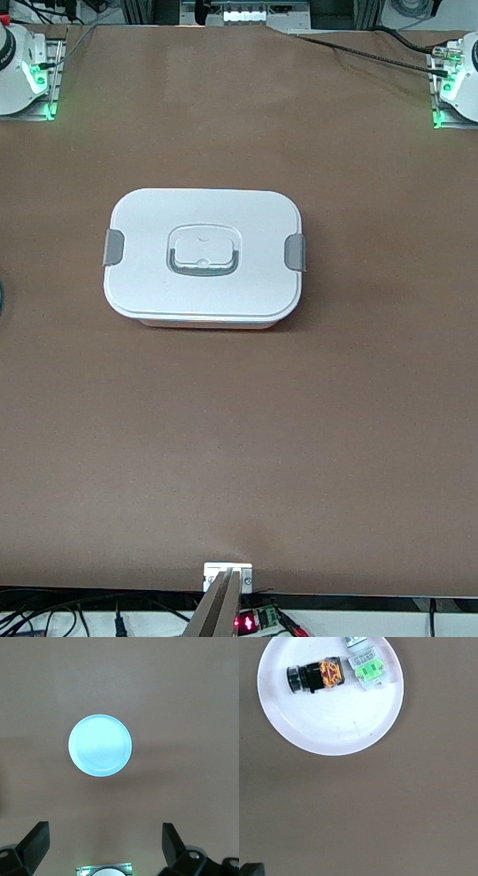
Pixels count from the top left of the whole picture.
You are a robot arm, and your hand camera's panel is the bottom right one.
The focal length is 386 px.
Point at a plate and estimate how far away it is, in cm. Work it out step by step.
Position in the image: (323, 724)
Edges: (257, 683), (404, 683)
Span in the image = 404 - 257 = 147 px
Physical span ~ 18.6 cm
Distance from the camera = focal length * physical span / span in the image = 386 * 18.6 / 147 = 48.8 cm
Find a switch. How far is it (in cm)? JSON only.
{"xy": [316, 676], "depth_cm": 47.3}
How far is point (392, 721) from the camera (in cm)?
50.9
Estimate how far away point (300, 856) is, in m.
0.571
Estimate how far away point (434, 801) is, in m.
0.557
